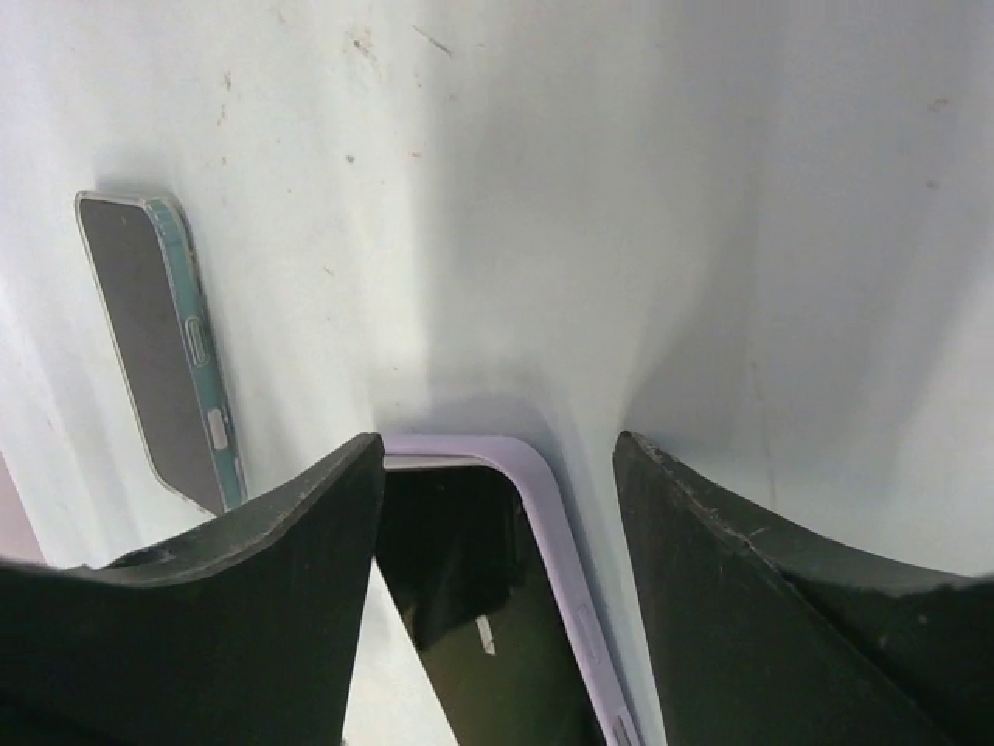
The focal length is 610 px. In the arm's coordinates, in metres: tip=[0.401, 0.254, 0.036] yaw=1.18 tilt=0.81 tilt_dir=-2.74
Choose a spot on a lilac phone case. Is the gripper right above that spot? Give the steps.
Lilac phone case: at (513, 457)
Going straight down, the gripper lands at: (543, 419)
Offset right in the image ≈ -0.002 m
Offset up in the image ≈ -0.007 m
Image right, in the arm's axes = (cos(yaw), sin(yaw)) = (cos(1.18), sin(1.18)) = (0.381, 0.925)
Image up, in the arm's axes = (-sin(yaw), cos(yaw)) = (-0.925, 0.381)
Move = offset right * image right + offset up * image up = -0.002 * (0.381, 0.925) + (-0.007) * (-0.925, 0.381) = (0.006, -0.005) m
Goal = tip + move = (0.401, 0.254) + (0.006, -0.005) = (0.407, 0.249) m
Distance to move = sqrt(0.006^2 + (-0.005)^2) = 0.008 m
Lined up (within 0.02 m)? 0.008 < 0.02, so yes
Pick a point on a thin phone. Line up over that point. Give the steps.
Thin phone: at (135, 237)
Going straight down, the gripper lands at: (543, 419)
Offset right in the image ≈ -0.184 m
Offset up in the image ≈ 0.038 m
Image right, in the arm's axes = (cos(yaw), sin(yaw)) = (cos(1.18), sin(1.18)) = (0.381, 0.925)
Image up, in the arm's axes = (-sin(yaw), cos(yaw)) = (-0.925, 0.381)
Move = offset right * image right + offset up * image up = -0.184 * (0.381, 0.925) + 0.038 * (-0.925, 0.381) = (-0.105, -0.156) m
Goal = tip + move = (0.401, 0.254) + (-0.105, -0.156) = (0.296, 0.098) m
Distance to move = sqrt((-0.105)^2 + (-0.156)^2) = 0.188 m
Lined up already (within 0.02 m)? 0.188 >= 0.02, so no
